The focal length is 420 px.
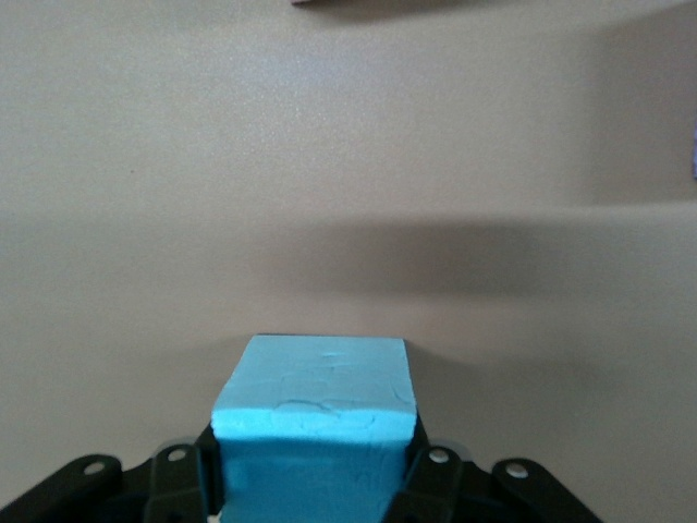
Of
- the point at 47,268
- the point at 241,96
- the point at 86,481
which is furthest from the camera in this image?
the point at 47,268

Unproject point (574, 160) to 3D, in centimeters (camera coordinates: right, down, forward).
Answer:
(8.5, -3.9, 16.0)

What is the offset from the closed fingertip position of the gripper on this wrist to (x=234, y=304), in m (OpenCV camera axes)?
(-0.040, -0.042, 0.021)

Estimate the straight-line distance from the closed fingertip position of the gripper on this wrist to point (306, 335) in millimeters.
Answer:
36

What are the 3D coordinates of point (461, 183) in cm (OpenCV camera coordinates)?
(4.3, -3.1, 16.6)

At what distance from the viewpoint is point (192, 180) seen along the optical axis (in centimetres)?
17.5

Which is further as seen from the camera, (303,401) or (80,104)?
(80,104)

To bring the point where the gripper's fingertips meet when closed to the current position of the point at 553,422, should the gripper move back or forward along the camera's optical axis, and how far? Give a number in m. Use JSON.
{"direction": "forward", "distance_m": 0.019}

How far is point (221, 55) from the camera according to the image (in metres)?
0.164

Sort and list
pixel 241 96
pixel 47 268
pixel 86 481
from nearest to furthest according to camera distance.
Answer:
pixel 86 481 < pixel 241 96 < pixel 47 268

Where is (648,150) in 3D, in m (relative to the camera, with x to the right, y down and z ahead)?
(0.112, -0.042, 0.157)

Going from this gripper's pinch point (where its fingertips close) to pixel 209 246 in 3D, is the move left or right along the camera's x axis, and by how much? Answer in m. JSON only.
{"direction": "left", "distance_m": 0.050}

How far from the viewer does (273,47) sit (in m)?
0.162

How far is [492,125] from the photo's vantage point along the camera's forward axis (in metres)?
0.160

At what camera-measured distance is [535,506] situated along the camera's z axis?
0.306ft

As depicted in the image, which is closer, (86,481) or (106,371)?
(86,481)

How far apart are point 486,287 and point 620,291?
0.175ft

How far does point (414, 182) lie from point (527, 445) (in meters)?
0.126

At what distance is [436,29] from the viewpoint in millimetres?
155

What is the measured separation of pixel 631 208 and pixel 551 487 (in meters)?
0.115

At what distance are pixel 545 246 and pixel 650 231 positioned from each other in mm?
40

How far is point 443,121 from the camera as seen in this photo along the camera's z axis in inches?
6.37

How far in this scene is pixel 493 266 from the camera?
171mm

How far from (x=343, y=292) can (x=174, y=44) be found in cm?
12.0

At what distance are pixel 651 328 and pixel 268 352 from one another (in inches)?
6.07

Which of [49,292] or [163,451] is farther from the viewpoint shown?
[49,292]

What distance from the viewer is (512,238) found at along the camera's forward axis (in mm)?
168
